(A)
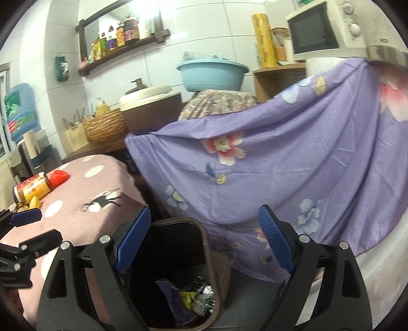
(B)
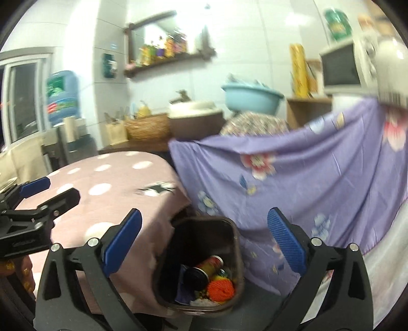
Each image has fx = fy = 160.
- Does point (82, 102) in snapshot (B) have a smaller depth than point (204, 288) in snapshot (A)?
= No
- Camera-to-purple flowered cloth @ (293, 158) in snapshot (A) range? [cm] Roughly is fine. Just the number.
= 33
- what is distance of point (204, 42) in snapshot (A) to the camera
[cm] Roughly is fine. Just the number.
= 78
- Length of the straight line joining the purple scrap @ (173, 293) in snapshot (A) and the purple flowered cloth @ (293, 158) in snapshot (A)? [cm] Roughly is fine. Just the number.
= 50
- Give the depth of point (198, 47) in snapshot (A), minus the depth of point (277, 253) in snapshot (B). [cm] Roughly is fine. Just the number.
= 25
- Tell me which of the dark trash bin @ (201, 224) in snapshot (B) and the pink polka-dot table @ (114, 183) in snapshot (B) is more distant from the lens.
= dark trash bin
